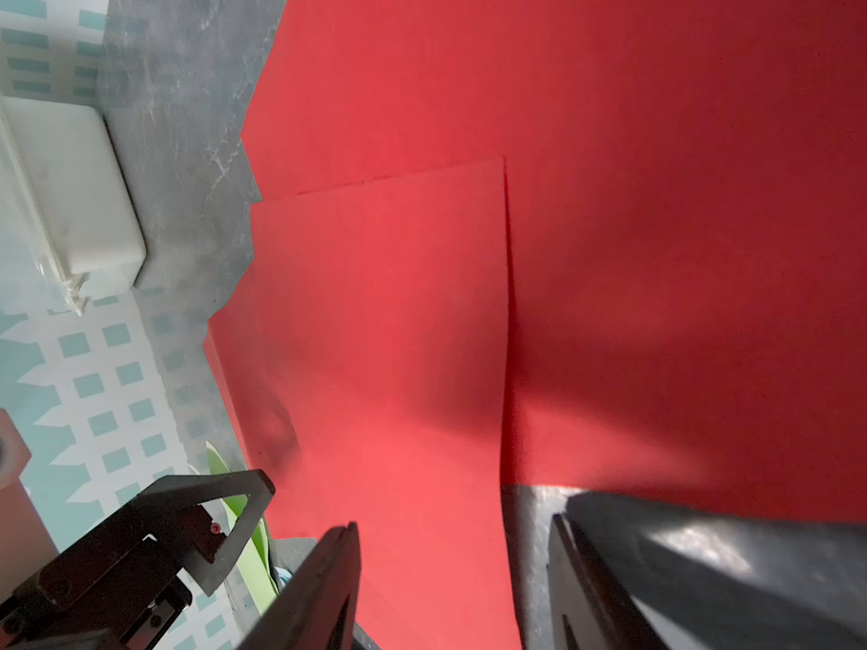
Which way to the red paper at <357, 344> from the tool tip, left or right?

Left!

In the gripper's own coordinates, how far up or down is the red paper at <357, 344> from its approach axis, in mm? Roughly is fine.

Estimate: 21 millimeters up.

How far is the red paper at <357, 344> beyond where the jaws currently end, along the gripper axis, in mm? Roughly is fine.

66 millimeters more.

